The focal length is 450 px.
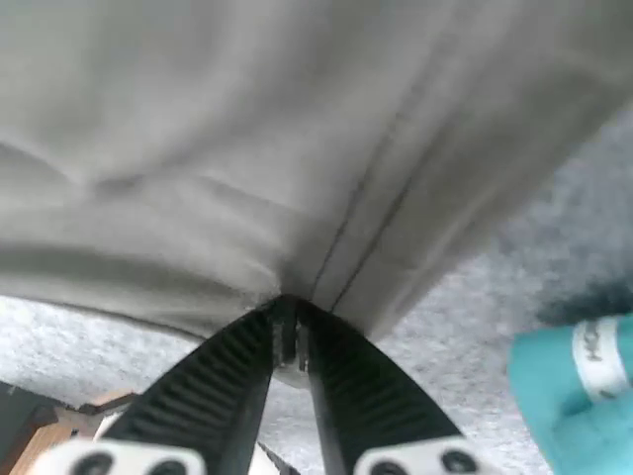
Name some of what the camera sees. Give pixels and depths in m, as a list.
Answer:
- teal shirt (574,397): 0.113 m

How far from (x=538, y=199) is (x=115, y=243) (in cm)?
12.6

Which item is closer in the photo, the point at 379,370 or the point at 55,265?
the point at 379,370

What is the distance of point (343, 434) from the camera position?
0.085 m

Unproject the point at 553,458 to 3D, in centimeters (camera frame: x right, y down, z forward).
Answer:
(6.2, 5.7, 11.5)

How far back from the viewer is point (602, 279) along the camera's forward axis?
12.5 centimetres

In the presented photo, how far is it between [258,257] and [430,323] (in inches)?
2.50

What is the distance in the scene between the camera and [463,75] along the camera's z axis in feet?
0.299

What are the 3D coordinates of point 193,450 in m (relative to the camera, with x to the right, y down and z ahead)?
(-0.021, 0.038, 0.079)

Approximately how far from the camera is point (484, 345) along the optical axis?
0.157m

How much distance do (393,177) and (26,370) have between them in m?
0.244

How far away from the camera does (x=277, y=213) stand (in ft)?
0.415

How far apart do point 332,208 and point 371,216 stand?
11mm

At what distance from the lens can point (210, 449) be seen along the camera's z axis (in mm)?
80

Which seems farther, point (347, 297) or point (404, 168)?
point (347, 297)

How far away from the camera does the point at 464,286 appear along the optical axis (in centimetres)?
13.8

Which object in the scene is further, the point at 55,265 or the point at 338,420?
the point at 55,265

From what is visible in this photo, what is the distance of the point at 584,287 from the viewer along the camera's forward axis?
0.128 m
